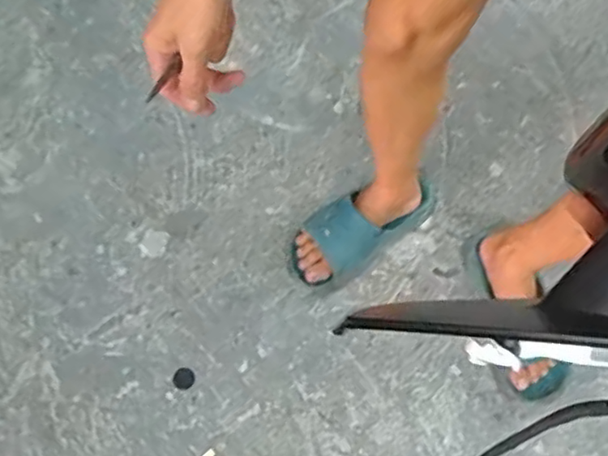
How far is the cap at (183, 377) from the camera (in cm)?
91.4
